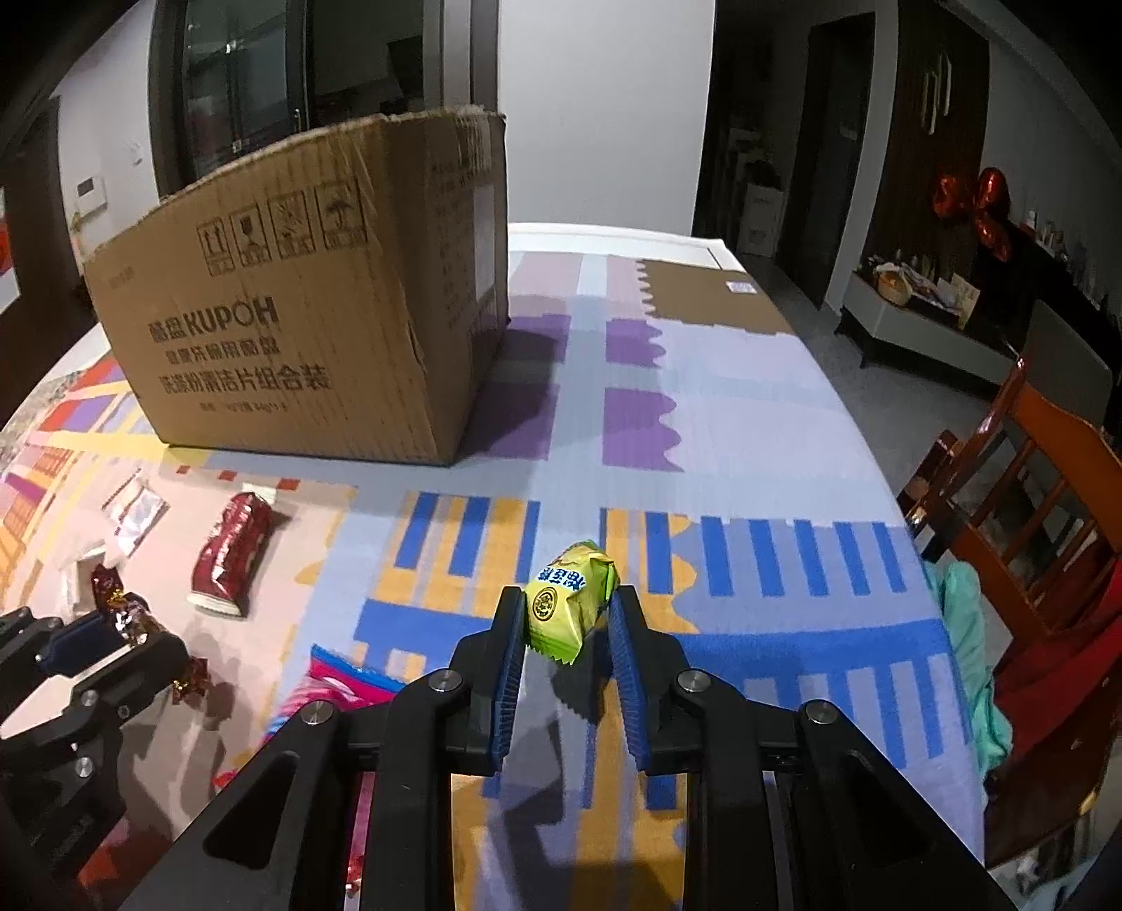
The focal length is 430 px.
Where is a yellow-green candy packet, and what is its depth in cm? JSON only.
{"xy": [566, 596], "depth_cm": 10.5}
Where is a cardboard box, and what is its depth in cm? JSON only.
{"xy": [317, 298], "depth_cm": 12.5}
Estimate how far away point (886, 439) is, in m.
1.353
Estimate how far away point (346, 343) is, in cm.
14.0
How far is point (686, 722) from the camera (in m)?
0.069
